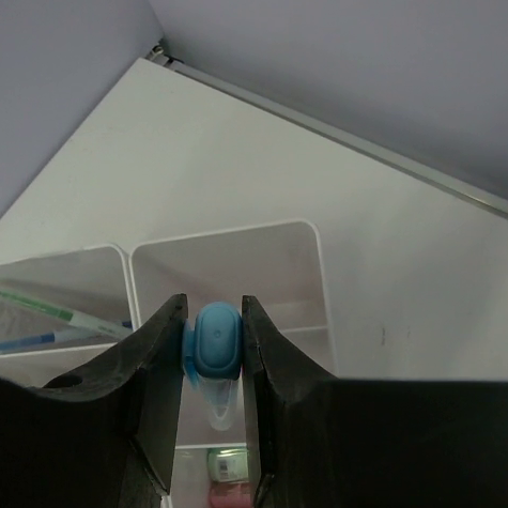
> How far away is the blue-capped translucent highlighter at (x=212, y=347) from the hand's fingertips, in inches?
Close to 1.2 in.
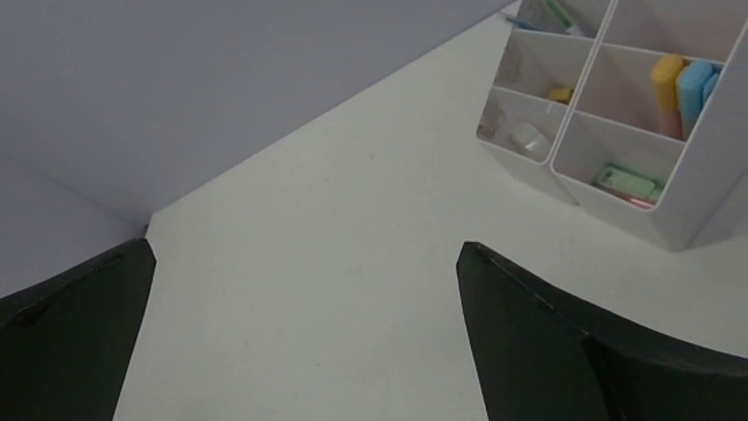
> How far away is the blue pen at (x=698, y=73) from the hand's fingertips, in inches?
Close to 13.0 in.
